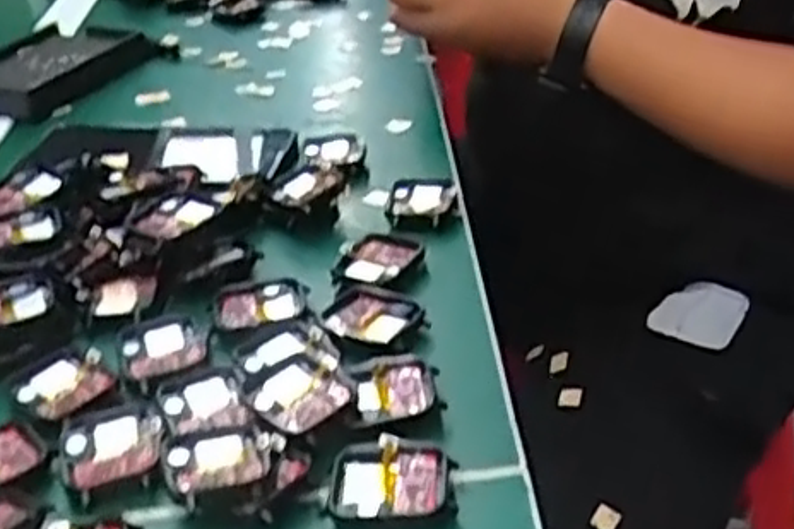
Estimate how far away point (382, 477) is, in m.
0.362
